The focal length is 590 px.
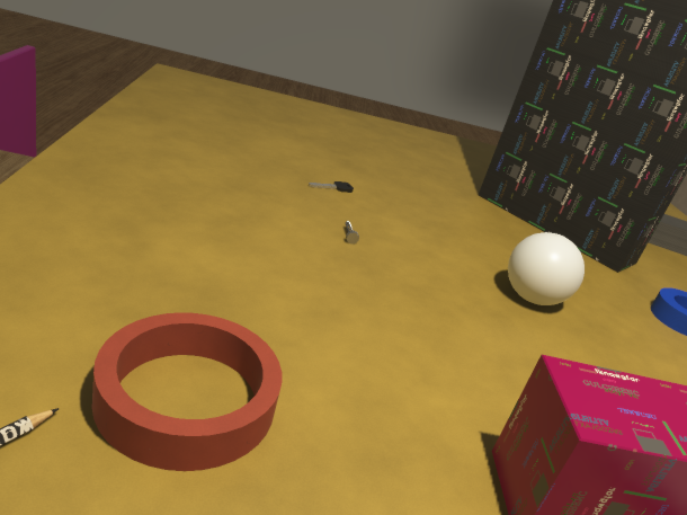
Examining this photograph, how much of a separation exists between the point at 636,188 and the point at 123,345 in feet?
1.731

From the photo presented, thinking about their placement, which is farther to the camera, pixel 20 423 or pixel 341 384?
pixel 341 384

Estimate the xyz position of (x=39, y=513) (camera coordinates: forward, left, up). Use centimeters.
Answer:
(24.9, 12.9, -10.9)

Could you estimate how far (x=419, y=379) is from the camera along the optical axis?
39.1 cm

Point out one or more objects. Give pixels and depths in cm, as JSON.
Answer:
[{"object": "ball", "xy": [546, 268], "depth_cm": 48.7}]

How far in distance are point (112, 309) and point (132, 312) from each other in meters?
0.013

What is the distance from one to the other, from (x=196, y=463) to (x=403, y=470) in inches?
4.36

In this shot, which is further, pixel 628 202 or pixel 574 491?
pixel 628 202

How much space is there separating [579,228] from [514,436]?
1.310ft

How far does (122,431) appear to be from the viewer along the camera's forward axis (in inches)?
10.94

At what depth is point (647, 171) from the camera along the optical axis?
59.8 centimetres

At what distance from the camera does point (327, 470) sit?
0.306 metres

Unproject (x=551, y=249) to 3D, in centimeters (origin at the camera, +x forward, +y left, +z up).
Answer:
(49.1, -17.4, 0.7)

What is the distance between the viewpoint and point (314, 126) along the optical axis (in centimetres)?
83.0

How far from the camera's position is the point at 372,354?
0.402 meters

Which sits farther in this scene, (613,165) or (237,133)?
(237,133)

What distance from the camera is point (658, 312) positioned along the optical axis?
561 millimetres

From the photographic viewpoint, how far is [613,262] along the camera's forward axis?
638 mm
